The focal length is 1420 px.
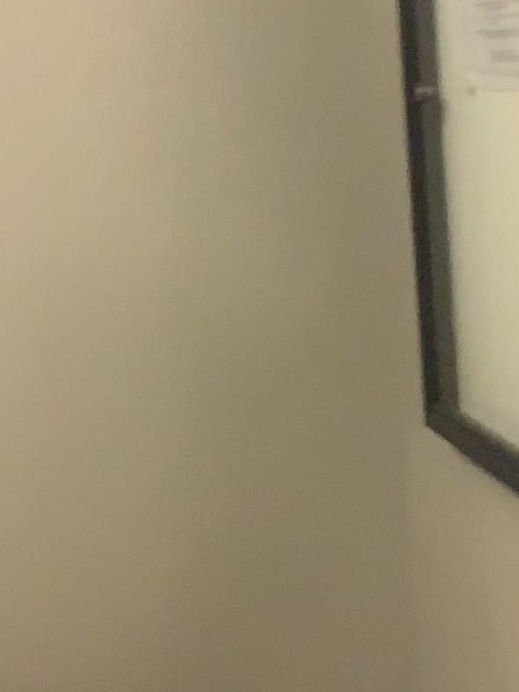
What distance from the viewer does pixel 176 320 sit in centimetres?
255

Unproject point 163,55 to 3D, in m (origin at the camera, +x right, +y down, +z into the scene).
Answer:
(-0.17, -0.51, 2.46)

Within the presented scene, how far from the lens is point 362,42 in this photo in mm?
2526

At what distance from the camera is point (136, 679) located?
2.66m

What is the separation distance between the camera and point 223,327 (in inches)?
101

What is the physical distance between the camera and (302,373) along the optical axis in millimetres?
2621

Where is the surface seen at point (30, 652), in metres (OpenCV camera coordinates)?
(-0.41, 0.55, 2.61)

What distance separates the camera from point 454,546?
8.25 feet

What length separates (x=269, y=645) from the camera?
271 cm

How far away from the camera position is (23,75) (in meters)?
2.41

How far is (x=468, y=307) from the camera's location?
7.43 feet
